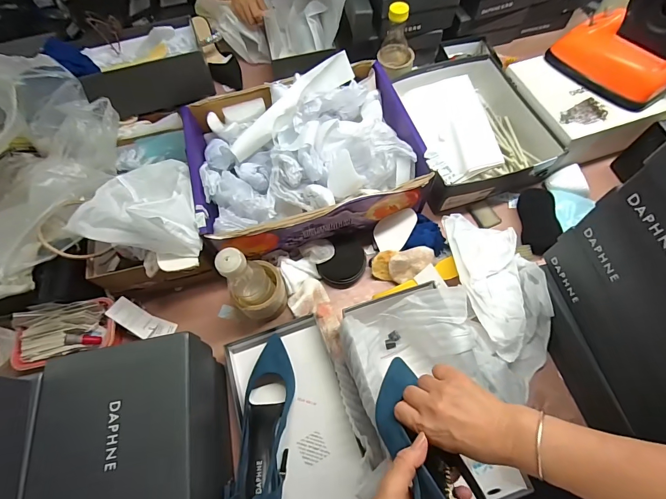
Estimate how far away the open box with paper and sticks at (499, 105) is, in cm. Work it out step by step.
Endpoints: (461, 58), (502, 193)
True size: about 30.4 cm
Size in the image = sqrt((502 - 461)^2 + (193 - 58)^2) = 141 px
Focal length: about 350 px
Depth = focal length * true size / size in the image = 350 * 30.4 / 141 = 75.5 cm
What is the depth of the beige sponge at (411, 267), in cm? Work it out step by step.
Endpoints: (388, 272), (434, 254)
True size: about 9.0 cm
Size in the image = sqrt((434 - 388)^2 + (272 - 254)^2) = 49 px
Depth = focal length * true size / size in the image = 350 * 9.0 / 49 = 64.3 cm
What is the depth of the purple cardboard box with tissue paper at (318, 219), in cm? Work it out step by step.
Endpoints: (193, 198), (426, 148)
True size: about 45.3 cm
Size in the image = sqrt((426 - 193)^2 + (198 - 148)^2) = 238 px
Depth = focal length * true size / size in the image = 350 * 45.3 / 238 = 66.6 cm
